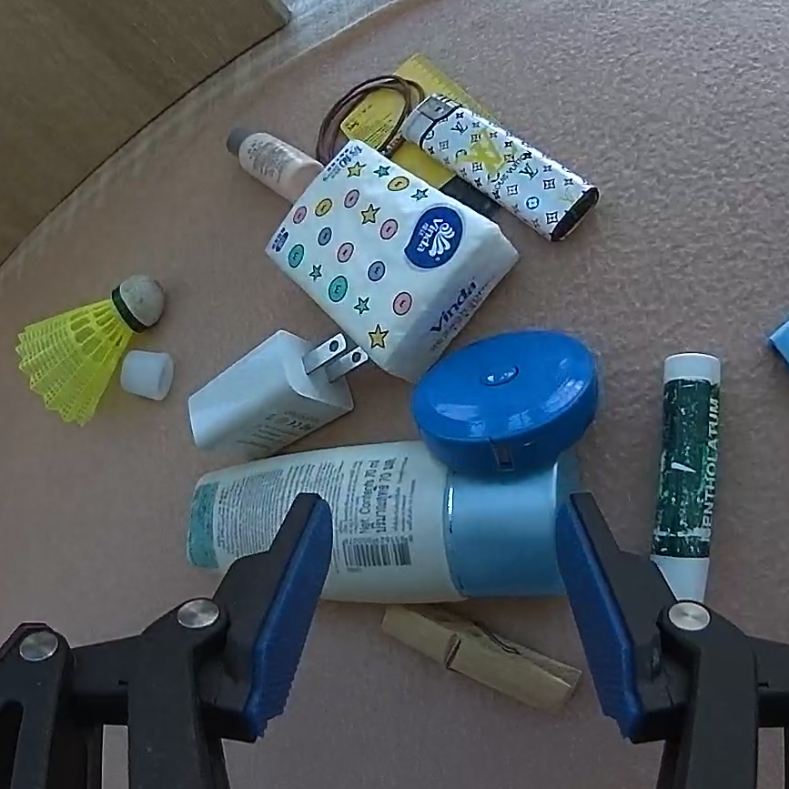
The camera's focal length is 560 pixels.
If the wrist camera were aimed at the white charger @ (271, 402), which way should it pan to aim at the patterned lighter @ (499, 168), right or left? right
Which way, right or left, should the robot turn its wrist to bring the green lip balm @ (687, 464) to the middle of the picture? right
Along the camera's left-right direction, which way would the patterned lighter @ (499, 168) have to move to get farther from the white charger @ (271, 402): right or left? right
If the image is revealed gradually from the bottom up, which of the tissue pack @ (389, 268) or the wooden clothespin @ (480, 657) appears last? the tissue pack
